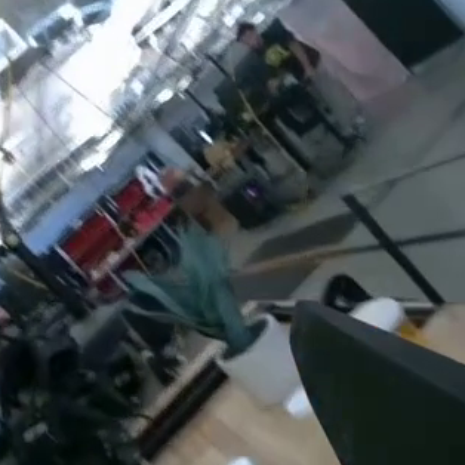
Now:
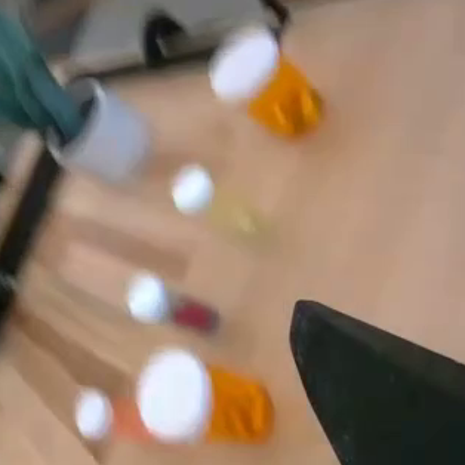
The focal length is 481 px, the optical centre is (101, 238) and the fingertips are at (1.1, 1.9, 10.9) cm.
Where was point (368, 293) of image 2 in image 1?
out of view
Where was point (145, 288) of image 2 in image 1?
[240, 464]
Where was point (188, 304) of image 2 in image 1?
out of view
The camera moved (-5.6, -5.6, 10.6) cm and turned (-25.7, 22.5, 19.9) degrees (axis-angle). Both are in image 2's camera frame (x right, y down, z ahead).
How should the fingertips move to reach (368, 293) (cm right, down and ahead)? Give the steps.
Same point in image 1: out of view, so can't triangulate
Estimated depth ≈ 26.2 cm
Right of the camera = (x - centre x) × depth / focal length = (368 - 101) × 26.2 / 481 = 14.5 cm
Down from the camera = (y - centre y) × depth / focal length = (293 - 238) × 26.2 / 481 = 3.0 cm
From the fingertips = (right, down, depth) - fingertips = (14.5, 3.0, 26.2) - (1.1, 1.9, 10.9) = (13.4, 1.1, 15.3) cm
Between the fingers? no
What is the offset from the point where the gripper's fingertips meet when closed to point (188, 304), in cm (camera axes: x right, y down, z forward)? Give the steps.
Same point in image 1: out of view, so can't triangulate
Estimated depth ≈ 31.5 cm
Right of the camera = (x - centre x) × depth / focal length = (188 - 101) × 31.5 / 481 = 5.7 cm
Down from the camera = (y - centre y) × depth / focal length = (304 - 238) × 31.5 / 481 = 4.3 cm
From the fingertips = (right, down, depth) - fingertips = (5.7, 4.3, 31.5) - (1.1, 1.9, 10.9) = (4.6, 2.4, 20.6) cm
Between the fingers? no
